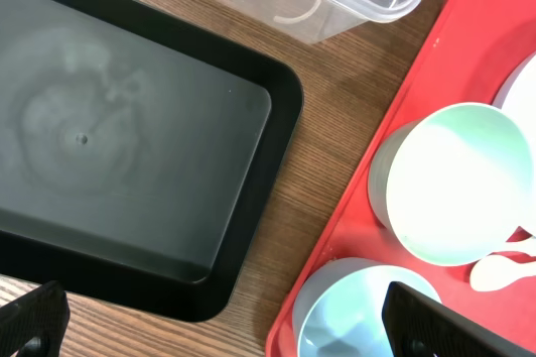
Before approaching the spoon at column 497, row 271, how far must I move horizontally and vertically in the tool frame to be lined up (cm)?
24.8 cm to the right, 13.3 cm down
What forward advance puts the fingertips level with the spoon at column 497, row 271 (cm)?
roughly 16.1 cm
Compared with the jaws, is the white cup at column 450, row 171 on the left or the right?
right
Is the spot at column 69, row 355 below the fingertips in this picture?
yes
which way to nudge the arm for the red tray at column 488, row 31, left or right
right
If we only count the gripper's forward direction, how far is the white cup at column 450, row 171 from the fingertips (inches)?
roughly 7.2 in
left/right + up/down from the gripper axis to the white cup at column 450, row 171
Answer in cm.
19.1 cm to the right, 4.2 cm down
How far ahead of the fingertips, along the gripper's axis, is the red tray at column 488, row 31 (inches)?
roughly 8.9 in
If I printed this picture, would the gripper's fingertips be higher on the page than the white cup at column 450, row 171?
no
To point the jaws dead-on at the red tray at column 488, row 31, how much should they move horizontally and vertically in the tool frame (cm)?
21.5 cm to the right, 6.6 cm up
